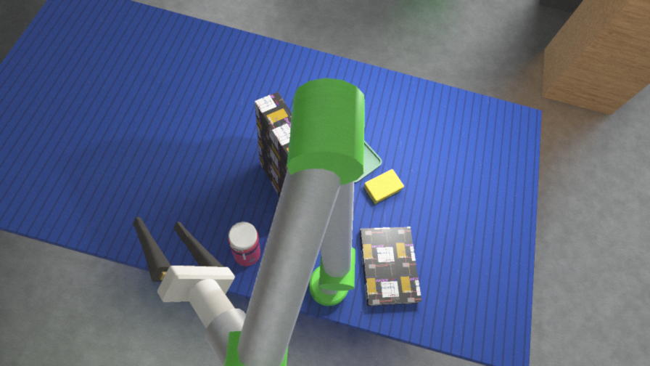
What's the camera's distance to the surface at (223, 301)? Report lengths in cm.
54.0
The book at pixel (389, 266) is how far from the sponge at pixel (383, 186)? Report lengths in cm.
20.2
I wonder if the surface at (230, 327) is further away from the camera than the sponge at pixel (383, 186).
Nope
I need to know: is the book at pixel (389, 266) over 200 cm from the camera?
Nope
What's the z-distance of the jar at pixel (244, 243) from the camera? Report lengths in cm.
90.1
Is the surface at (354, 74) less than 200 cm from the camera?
Yep
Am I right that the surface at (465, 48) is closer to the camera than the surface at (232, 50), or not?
Nope
